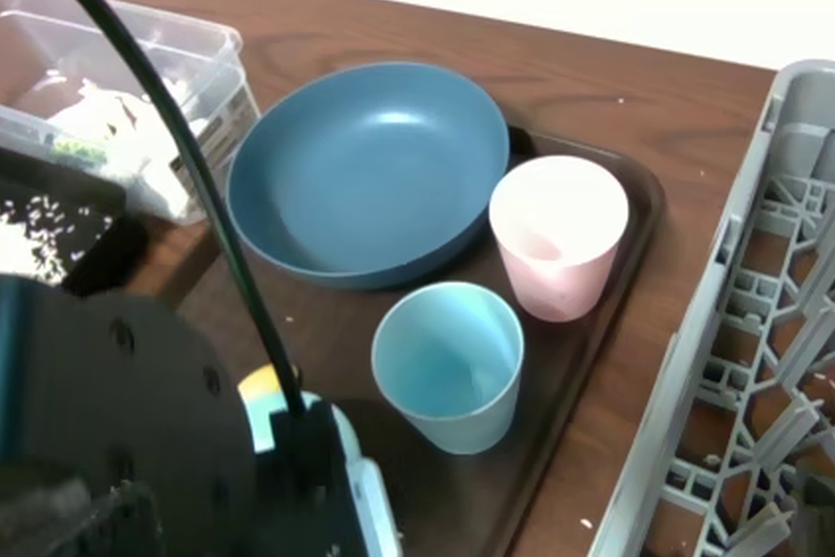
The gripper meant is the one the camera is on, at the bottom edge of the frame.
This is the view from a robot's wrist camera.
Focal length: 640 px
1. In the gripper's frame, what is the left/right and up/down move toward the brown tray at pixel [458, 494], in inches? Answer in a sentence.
You'd move 0.2 inches left and 7.0 inches down.
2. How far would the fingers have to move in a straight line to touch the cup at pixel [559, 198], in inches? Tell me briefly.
12.0 inches in a straight line.
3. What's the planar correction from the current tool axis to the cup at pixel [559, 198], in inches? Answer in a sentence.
It's 2.2 inches right and 1.2 inches down in the gripper's frame.
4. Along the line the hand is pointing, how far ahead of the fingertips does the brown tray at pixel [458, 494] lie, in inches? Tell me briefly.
Around 8.3 inches to go.
